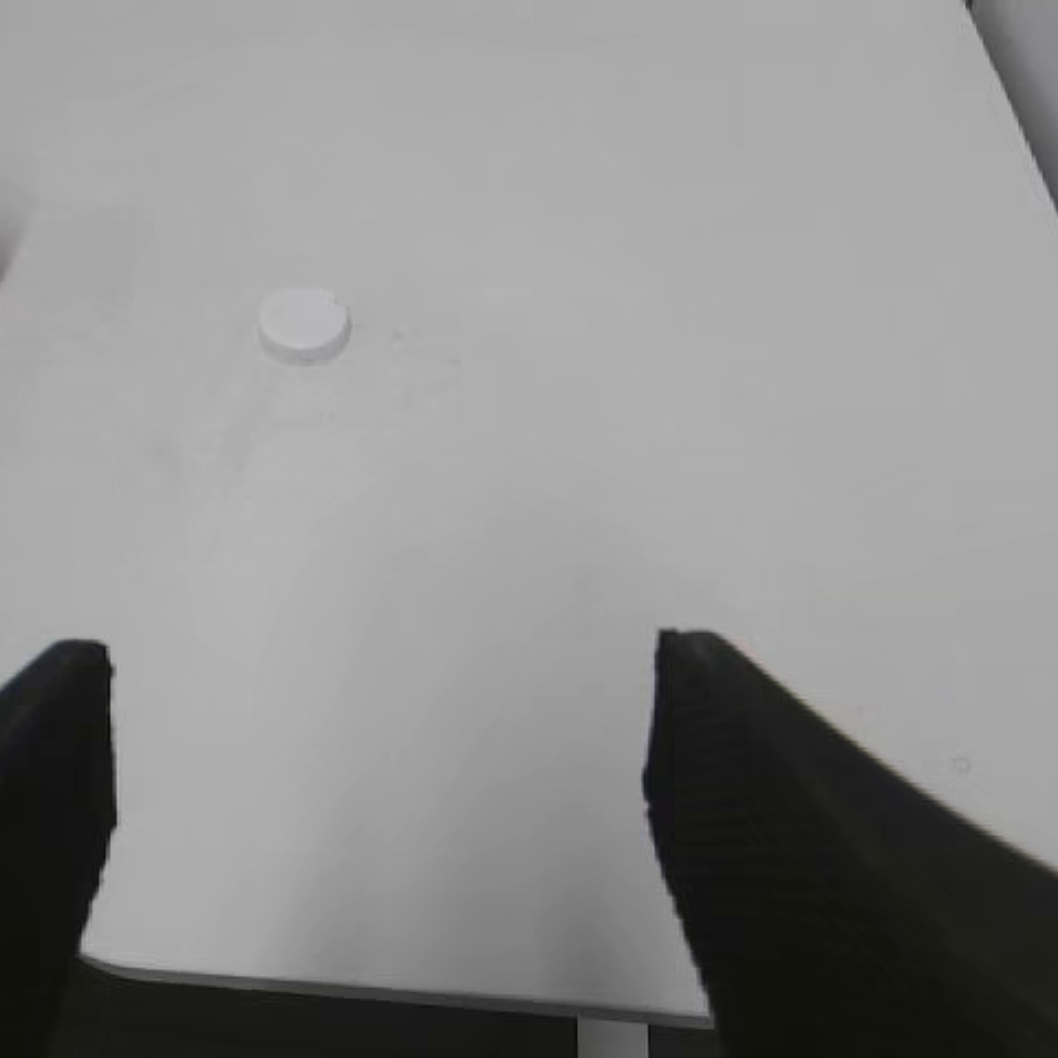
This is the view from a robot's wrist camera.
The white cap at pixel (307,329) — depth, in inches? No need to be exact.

The white cap at pixel (307,329) sits 19 in from the camera.

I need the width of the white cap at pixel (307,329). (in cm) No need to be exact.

The estimated width of the white cap at pixel (307,329) is 4 cm.

